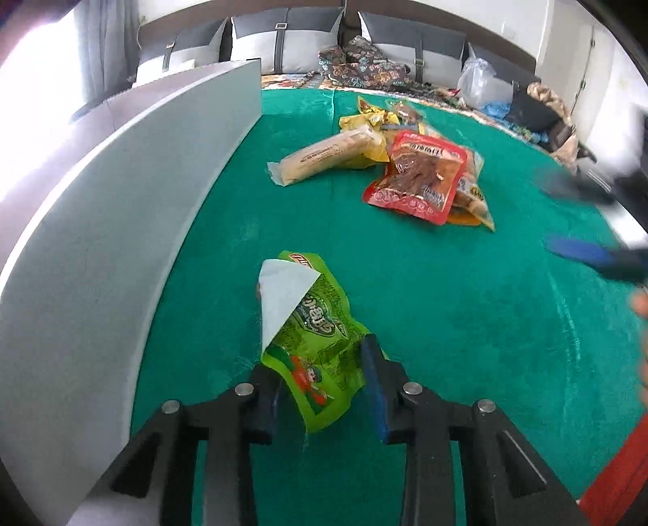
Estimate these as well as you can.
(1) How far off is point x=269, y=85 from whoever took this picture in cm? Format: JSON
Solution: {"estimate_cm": 70.7}
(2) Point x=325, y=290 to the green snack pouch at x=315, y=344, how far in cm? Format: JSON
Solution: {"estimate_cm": 2.8}
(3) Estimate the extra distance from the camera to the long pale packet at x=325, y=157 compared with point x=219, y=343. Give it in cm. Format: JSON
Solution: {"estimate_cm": 7.6}
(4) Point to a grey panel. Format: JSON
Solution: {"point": [122, 243]}
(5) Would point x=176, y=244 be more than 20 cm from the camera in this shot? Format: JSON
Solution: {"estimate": false}
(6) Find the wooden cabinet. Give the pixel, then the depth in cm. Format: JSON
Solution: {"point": null, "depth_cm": null}
